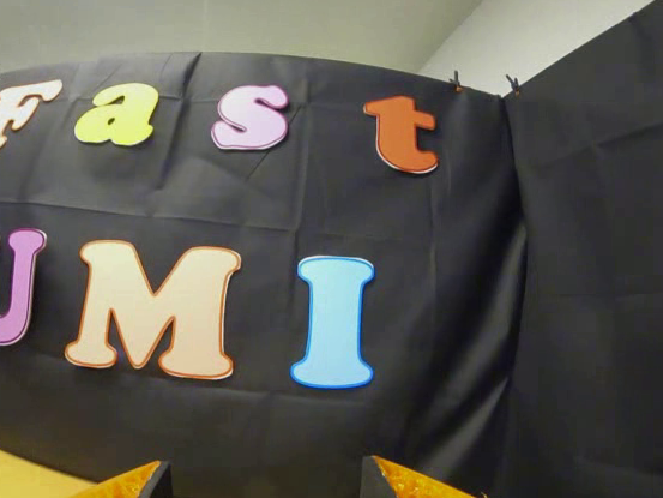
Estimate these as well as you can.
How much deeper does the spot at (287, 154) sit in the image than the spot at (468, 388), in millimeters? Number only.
129
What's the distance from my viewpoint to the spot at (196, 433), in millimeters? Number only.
678
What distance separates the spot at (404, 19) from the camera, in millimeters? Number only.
2056
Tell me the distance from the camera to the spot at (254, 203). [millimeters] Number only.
891
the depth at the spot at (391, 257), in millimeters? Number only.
894
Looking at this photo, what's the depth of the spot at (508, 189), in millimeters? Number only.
1002
